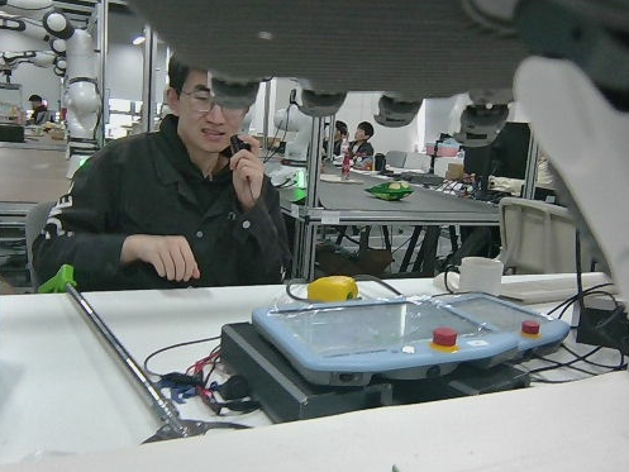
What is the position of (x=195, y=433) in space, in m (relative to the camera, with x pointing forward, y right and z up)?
(0.616, -0.123, -0.205)

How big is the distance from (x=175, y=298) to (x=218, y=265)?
21.3 centimetres

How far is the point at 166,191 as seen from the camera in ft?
4.280

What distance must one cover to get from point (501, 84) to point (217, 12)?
0.052m

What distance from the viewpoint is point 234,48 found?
10.1cm

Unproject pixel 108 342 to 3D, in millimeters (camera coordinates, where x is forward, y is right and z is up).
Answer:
(851, -294, -152)

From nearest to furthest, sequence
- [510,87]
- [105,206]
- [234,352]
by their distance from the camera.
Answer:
[510,87] → [234,352] → [105,206]

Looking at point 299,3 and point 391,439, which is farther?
point 391,439

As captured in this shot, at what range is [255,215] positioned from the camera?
1.282 meters

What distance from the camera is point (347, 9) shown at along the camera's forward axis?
88 millimetres

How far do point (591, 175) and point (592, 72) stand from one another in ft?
0.046

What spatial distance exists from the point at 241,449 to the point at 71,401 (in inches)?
12.80

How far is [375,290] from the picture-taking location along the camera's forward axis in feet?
3.995

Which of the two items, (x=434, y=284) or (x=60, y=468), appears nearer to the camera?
(x=60, y=468)

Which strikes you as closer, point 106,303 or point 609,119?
point 609,119

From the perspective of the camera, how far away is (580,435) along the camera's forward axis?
542mm

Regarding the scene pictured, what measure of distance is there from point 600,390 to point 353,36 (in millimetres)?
665

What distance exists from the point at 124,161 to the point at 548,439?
3.445 feet

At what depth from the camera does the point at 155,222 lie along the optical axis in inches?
51.03

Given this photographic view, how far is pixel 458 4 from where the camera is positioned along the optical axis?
0.084 metres

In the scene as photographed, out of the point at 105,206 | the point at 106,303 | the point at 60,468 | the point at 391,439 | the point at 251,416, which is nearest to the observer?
the point at 60,468

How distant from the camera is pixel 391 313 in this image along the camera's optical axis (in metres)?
0.825

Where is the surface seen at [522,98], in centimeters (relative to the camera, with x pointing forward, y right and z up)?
(8.6, 3.1, 2.1)
